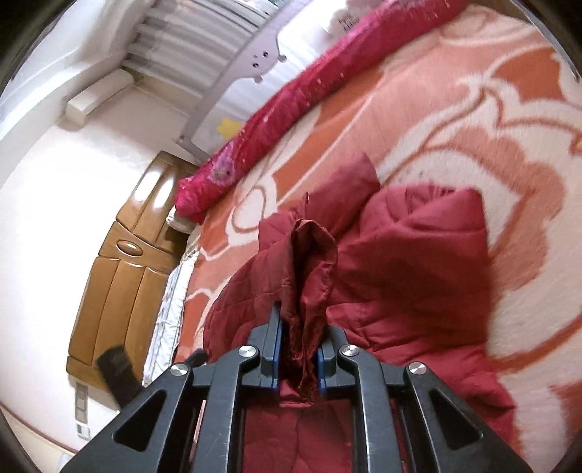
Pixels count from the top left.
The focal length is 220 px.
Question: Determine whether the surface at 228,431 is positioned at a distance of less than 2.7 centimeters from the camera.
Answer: no

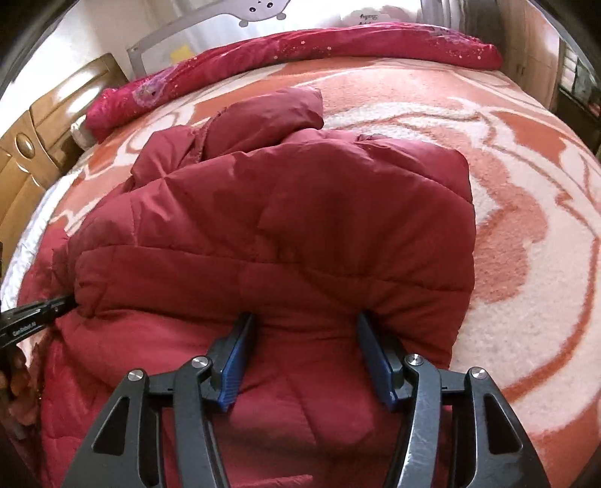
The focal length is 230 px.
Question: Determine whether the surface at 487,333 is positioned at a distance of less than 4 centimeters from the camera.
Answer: no

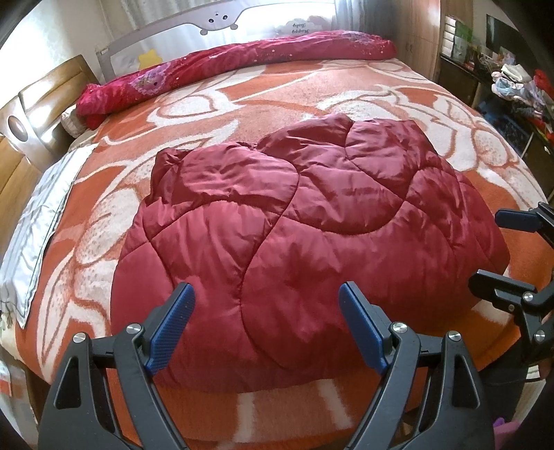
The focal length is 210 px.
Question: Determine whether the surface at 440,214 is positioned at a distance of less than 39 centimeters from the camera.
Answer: yes

